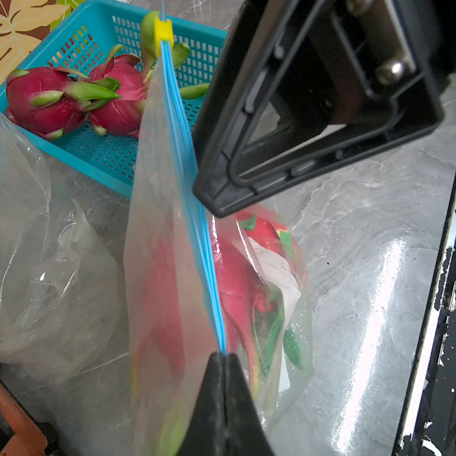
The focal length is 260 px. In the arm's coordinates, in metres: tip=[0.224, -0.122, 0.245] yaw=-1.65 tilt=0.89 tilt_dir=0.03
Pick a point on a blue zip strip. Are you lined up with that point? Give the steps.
Blue zip strip: at (184, 155)
Where the gripper would land, going straight down: (249, 353)
Error right in the picture ≈ -0.013 m
Error up in the picture ≈ 0.078 m
Picture right, in the arm's axes = (cos(yaw), sin(yaw)) = (cos(-1.65), sin(-1.65)) = (-0.079, -0.997)
Picture up, in the arm's axes = (-sin(yaw), cos(yaw)) = (0.997, -0.079)
Move = error right × picture right + error up × picture up = -0.013 × (-0.079, -0.997) + 0.078 × (0.997, -0.079) = (0.079, 0.007) m
Target = tip + move = (0.224, -0.122) + (0.079, 0.007) = (0.303, -0.115) m
Length of the move = √(0.079² + 0.007²) = 0.079 m
Lined up (within 0.02 m)? 0.079 ≥ 0.02, so no
